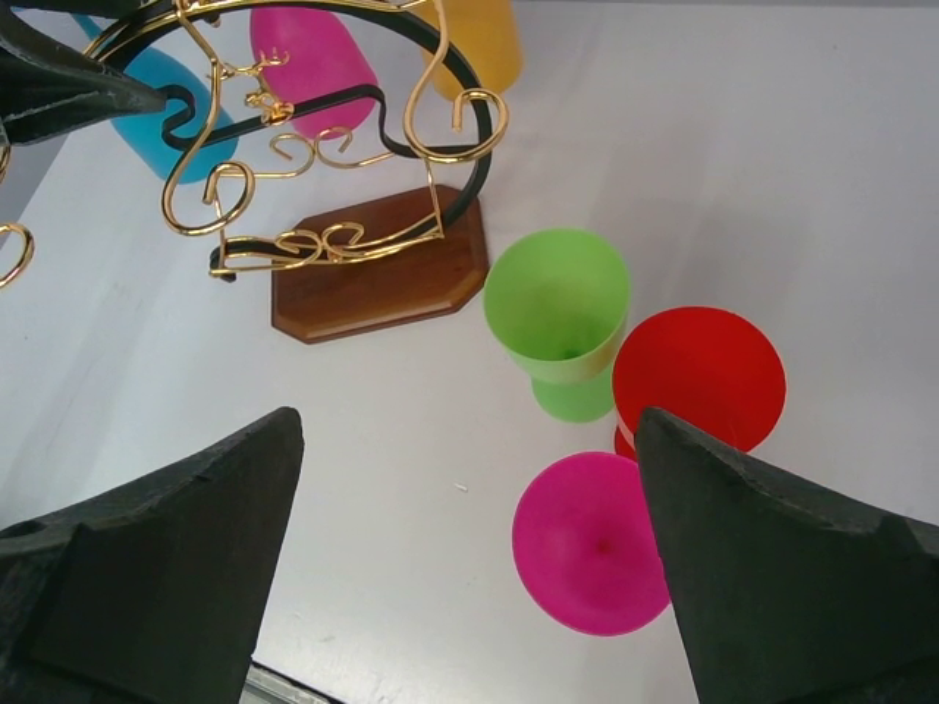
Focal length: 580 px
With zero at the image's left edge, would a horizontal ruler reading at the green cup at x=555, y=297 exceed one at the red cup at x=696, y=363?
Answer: No
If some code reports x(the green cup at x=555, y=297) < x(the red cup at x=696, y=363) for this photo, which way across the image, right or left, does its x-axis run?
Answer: Right
